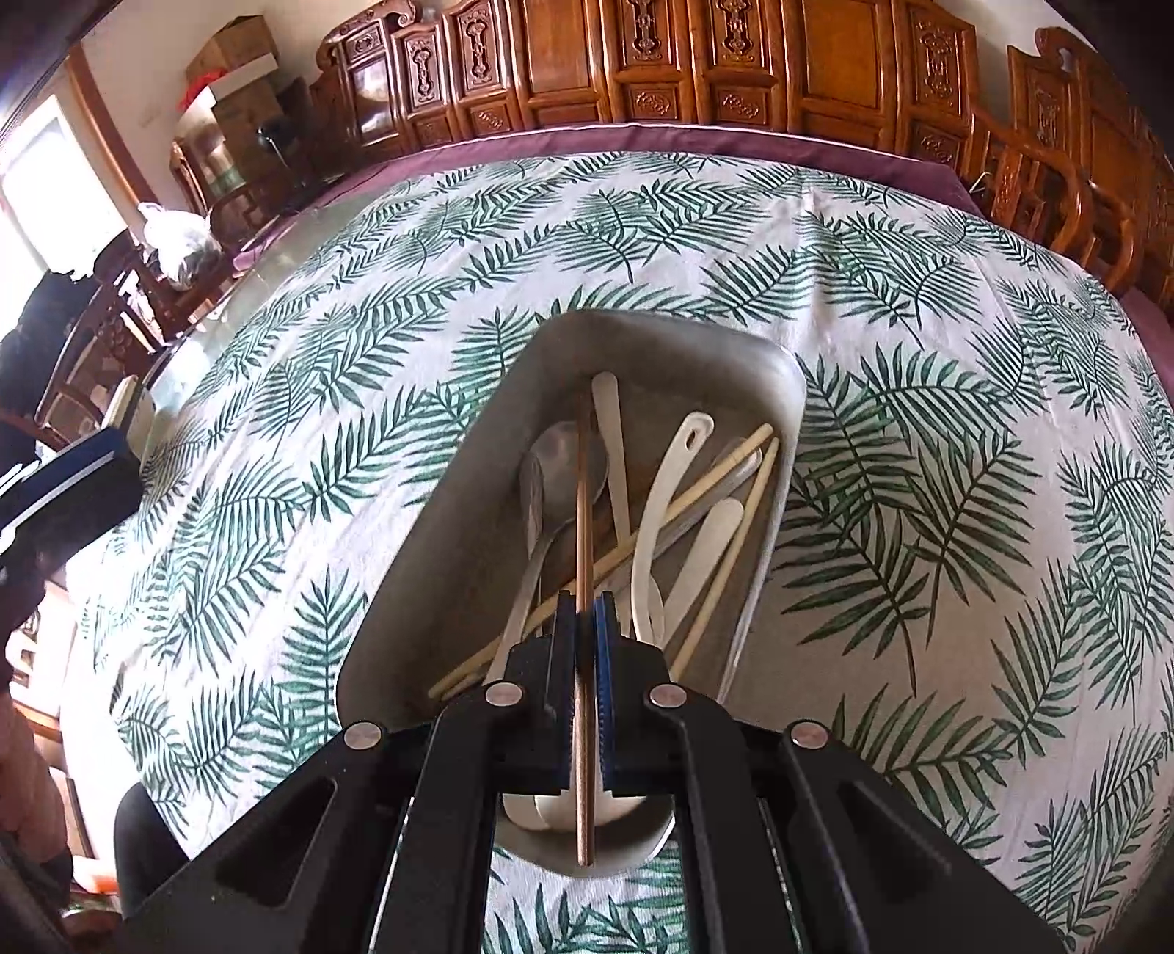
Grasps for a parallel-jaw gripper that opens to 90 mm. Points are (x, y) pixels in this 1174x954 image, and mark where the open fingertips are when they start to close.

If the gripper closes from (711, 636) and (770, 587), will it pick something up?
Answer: No

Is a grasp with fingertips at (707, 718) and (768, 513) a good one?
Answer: Yes

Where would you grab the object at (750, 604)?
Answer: [[710, 600], [776, 621]]

